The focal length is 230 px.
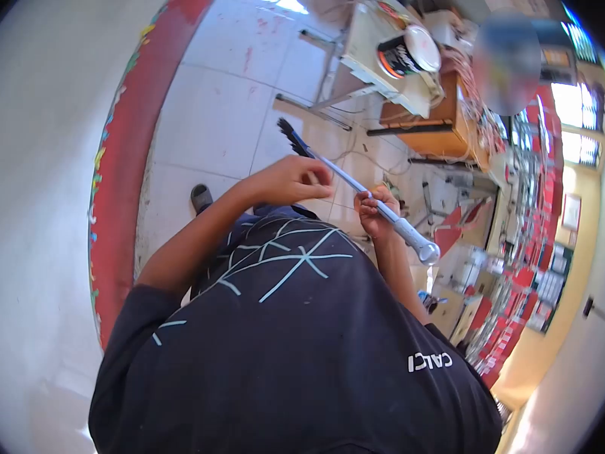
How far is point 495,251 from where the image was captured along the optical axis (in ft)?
6.06

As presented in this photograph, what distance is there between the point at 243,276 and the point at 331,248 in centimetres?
12.3

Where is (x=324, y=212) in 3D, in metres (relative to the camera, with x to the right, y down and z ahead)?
(0.150, -0.102, 1.591)

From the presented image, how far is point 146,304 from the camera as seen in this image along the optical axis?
0.23 m

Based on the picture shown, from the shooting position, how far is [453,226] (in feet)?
4.60

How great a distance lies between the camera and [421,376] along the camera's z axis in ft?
0.49

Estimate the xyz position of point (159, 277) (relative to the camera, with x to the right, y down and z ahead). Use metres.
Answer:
(-0.191, 0.067, 0.264)

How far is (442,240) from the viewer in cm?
145.2

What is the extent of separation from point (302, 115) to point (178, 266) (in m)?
1.29

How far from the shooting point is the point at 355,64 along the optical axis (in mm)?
663

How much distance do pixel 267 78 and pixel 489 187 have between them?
7.866 feet

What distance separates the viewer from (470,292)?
2.31 m

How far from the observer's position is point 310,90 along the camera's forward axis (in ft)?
4.13

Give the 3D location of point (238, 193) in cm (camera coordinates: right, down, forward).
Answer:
(-8.8, -4.6, 31.1)

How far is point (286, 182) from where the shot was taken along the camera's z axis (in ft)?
1.06

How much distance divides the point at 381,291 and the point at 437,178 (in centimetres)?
226.7
